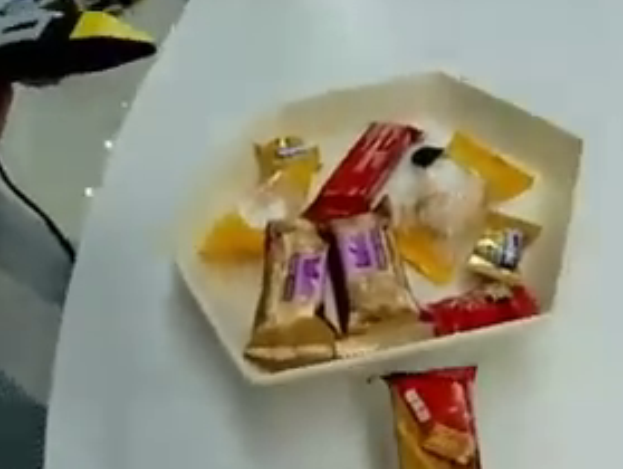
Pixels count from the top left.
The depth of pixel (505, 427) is 15.9 cm.
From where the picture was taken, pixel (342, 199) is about 24.7 cm away.
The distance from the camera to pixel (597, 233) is 21.0 cm.
